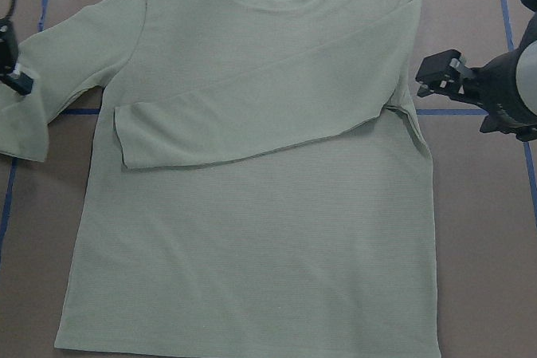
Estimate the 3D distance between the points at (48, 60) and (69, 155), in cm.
18.0
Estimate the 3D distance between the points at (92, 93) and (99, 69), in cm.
4.1
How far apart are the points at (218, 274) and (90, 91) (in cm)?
36.9
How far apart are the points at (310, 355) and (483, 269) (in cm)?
28.2
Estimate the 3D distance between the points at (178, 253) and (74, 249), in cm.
15.3
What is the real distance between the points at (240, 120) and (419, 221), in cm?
31.8
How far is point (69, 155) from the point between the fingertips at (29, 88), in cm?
18.8
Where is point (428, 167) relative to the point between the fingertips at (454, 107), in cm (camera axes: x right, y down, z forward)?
1.4, 7.0, 18.3
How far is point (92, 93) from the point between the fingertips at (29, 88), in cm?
20.6
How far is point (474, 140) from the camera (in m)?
0.888
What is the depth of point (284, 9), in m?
0.965
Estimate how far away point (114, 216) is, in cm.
83.0
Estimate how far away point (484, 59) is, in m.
0.938
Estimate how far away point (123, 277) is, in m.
0.799
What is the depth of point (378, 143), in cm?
88.0
